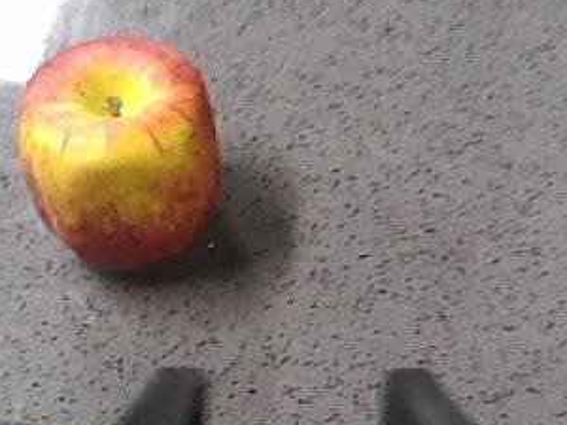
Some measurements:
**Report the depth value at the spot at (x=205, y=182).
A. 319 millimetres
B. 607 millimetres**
A

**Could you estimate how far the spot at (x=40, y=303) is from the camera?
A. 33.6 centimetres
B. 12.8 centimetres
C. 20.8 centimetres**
A

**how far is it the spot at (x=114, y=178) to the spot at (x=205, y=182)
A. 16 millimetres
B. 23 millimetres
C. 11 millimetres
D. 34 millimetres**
D

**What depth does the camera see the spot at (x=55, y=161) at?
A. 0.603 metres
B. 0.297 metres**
B

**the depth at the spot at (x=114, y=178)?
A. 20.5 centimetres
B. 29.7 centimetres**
B

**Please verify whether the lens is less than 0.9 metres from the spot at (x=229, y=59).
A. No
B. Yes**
B

